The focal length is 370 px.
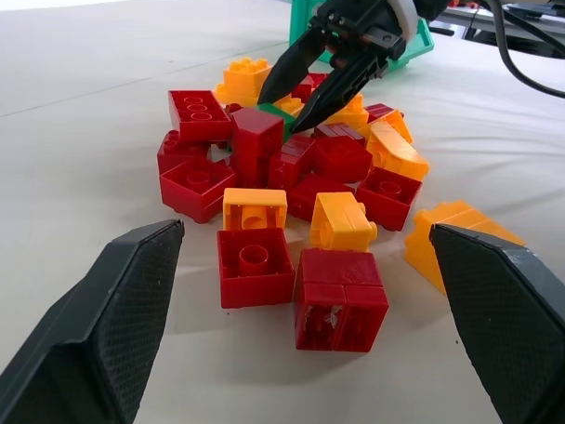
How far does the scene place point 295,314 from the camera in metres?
0.153

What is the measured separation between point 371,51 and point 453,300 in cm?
20.1

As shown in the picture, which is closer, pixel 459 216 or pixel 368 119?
pixel 459 216

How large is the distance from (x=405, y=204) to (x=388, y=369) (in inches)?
3.92

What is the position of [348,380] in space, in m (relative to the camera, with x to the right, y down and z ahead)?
(0.025, 0.064, 0.138)

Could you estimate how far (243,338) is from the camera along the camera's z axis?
0.493 feet

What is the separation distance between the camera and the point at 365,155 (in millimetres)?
236

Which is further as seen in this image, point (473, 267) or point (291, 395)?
point (291, 395)

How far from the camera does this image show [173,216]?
0.673 feet

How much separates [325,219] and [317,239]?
0.017 metres

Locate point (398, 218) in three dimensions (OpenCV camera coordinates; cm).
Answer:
(6.6, 0.4, 20.9)

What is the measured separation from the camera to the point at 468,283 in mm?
84

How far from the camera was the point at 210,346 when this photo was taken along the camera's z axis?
14.6 cm

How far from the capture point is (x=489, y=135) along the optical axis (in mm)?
362

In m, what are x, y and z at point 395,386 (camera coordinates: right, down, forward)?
(0.043, 0.066, 0.137)

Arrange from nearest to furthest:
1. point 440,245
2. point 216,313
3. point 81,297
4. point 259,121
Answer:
point 81,297
point 440,245
point 216,313
point 259,121

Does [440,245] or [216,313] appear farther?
[216,313]

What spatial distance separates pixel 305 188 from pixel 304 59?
0.374ft

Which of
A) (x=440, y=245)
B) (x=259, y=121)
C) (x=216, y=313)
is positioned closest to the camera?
(x=440, y=245)

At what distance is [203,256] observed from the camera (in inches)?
7.23

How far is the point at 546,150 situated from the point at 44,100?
469 millimetres

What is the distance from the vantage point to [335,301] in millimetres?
132

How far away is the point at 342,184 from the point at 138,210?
12.1 cm
